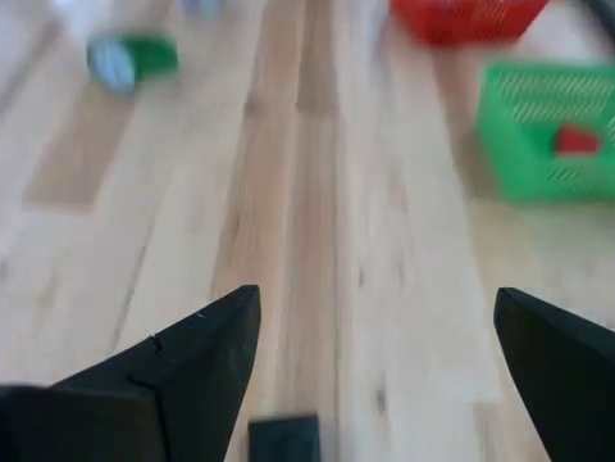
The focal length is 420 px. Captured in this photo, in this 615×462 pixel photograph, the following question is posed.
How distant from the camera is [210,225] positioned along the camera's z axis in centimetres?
28.8

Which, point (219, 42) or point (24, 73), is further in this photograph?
point (219, 42)

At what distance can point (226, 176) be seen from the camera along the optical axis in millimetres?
313

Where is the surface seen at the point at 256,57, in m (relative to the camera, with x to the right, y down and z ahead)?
(-0.047, -0.165, 0.400)

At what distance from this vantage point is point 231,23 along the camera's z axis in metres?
0.430

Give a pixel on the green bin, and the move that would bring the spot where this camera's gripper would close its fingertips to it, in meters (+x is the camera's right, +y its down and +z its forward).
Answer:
[596,128], offset (0.248, -0.113, 0.255)

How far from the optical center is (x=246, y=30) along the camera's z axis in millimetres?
426

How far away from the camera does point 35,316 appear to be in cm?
24.6

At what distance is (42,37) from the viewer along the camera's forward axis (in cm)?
39.6

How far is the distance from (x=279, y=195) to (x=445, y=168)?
13.6 cm

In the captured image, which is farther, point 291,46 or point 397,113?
point 291,46

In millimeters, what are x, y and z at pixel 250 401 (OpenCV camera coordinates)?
(-30, 90, 224)

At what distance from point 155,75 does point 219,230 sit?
175 millimetres

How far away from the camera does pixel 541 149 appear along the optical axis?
1.139 feet

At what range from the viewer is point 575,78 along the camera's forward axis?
33.4 cm

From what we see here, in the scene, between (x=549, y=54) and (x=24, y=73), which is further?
(x=549, y=54)

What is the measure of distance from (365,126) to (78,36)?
0.919 ft

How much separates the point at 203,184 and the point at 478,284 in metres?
0.205
